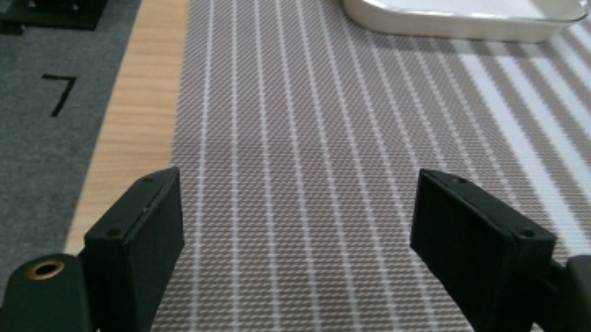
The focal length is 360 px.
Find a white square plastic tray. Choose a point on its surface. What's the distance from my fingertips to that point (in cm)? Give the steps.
Where the fingertips would meet: at (298, 195), depth ≈ 11.4 cm
White square plastic tray: at (497, 20), depth ≈ 19.6 cm
Ahead = object depth - fingertip depth = 19.6 - 11.4 = 8.2 cm
Right of the fingertips ≈ 11.8 cm
Down from the fingertips ≈ -9.2 cm
Distance = sqrt(ahead^2 + right^2 + down^2) = sqrt(8.2^2 + 11.8^2 + (-9.2)^2) = 17.1 cm
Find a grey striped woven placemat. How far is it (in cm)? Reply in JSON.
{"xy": [327, 105], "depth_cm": 16.6}
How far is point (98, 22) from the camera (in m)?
1.183
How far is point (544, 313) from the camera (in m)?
0.064
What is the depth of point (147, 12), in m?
0.193
